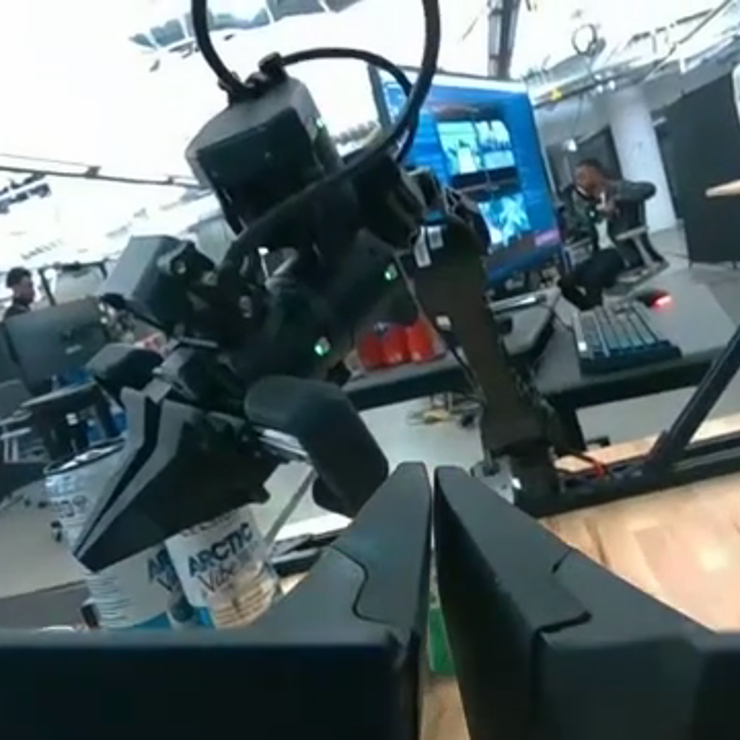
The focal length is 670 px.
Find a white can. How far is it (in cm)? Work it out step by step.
Location: (220, 547)
Endpoints: (183, 590), (268, 555)
Apparent size = sqrt((268 - 183)**2 + (590 - 555)**2) = 92 px
Physical size ~ 5.5 cm
Distance from the camera = focal length * physical size / apparent size = 670 * 5.5 / 92 = 40.1 cm
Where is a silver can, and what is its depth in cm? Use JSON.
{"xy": [138, 597], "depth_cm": 40.6}
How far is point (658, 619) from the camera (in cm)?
5.9
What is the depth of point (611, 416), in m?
1.143
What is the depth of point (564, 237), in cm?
167.1
